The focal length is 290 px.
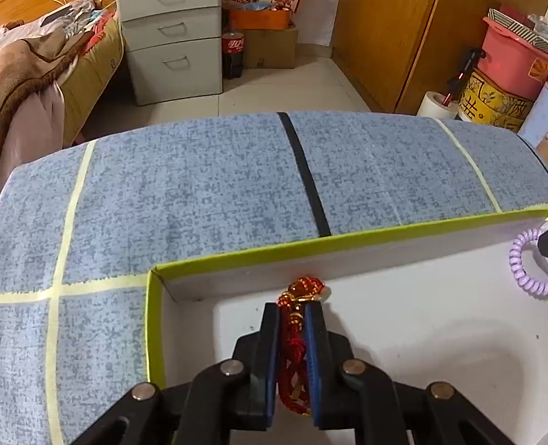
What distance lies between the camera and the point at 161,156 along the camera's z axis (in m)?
0.185

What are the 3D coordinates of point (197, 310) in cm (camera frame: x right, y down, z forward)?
(-3.6, 4.0, 12.6)

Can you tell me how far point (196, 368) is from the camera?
111mm

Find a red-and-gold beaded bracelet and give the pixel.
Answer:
(295, 350)

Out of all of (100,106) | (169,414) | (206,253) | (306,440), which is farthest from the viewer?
(100,106)

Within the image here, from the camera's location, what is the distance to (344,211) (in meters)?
0.166

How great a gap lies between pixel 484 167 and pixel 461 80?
0.858m

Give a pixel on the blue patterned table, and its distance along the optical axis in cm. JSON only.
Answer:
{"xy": [200, 195], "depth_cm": 16.7}

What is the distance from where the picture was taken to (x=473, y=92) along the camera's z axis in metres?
0.751

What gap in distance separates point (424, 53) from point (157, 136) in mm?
930

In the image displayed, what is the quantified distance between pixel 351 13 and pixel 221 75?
27.44 inches

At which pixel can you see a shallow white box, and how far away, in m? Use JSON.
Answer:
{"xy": [388, 261], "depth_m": 0.138}

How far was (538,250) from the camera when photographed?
0.156 m

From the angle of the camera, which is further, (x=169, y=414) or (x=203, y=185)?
(x=203, y=185)

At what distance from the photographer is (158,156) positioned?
0.603 ft

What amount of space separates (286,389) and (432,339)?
0.079 metres

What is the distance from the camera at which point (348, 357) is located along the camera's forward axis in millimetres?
80

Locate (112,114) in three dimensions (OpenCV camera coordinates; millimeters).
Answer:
(-714, -480, 1061)

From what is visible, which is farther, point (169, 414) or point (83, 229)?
point (83, 229)

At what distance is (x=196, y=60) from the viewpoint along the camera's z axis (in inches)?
39.39
